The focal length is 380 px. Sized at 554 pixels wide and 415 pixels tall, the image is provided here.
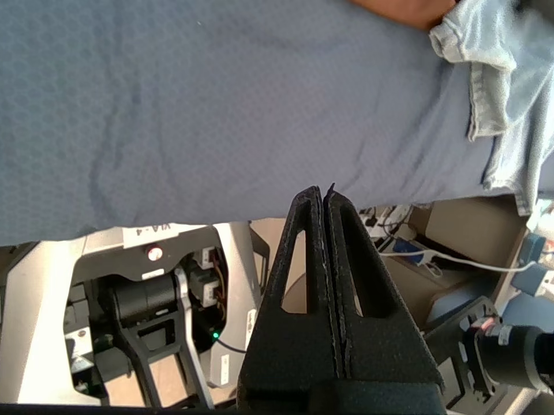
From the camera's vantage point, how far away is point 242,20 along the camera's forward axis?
248mm

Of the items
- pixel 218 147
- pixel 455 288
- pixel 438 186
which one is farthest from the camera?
pixel 455 288

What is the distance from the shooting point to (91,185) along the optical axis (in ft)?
0.780

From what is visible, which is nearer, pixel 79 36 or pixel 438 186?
pixel 79 36

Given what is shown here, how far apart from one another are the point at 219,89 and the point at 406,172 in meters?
0.294

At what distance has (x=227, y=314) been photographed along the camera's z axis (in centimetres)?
82.6

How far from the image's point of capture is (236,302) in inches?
32.96

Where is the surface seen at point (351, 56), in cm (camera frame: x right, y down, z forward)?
(6.4, -12.9, 31.8)

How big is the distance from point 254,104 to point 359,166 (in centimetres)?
16.0

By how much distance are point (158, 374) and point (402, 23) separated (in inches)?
28.66

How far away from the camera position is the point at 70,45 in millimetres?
194

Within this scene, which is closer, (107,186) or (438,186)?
(107,186)

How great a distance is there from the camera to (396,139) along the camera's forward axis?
0.413 m

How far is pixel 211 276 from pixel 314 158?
21.09 inches

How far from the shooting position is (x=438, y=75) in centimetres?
40.4

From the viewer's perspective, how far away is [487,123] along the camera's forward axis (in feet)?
1.637

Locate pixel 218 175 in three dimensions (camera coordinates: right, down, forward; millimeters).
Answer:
(-46, -25, 294)

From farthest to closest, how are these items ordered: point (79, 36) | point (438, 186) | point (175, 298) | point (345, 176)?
point (175, 298) > point (438, 186) > point (345, 176) > point (79, 36)

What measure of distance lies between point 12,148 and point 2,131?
10mm

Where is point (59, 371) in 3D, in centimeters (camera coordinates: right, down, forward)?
(-35.6, 27.0, 61.2)

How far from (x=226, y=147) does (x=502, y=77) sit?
362 millimetres

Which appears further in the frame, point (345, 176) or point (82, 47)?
point (345, 176)

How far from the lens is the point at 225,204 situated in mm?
324
